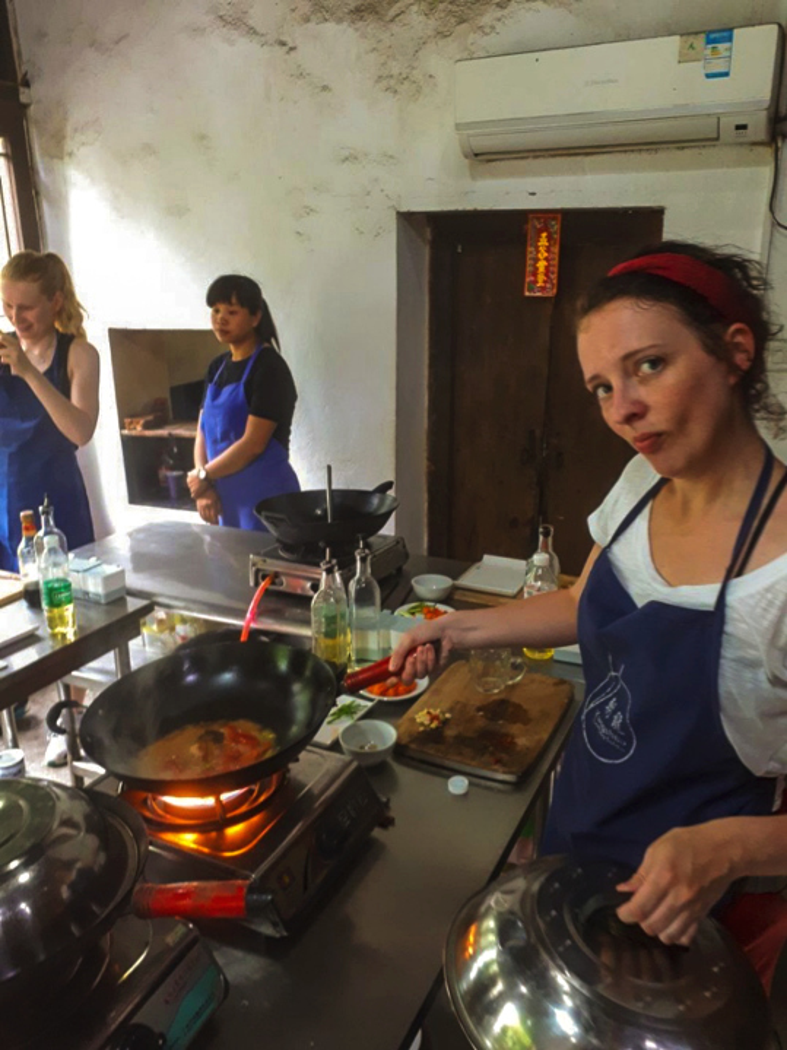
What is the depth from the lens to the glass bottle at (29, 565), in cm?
214.3
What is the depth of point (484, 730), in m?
1.50
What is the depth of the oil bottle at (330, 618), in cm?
165.7
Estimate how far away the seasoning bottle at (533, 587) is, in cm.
198.0
